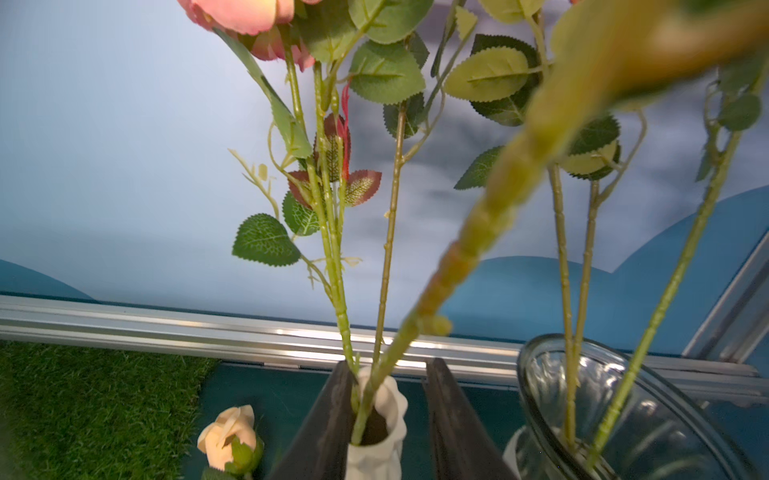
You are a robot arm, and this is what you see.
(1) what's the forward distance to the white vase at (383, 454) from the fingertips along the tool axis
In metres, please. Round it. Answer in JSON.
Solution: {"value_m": 0.02}
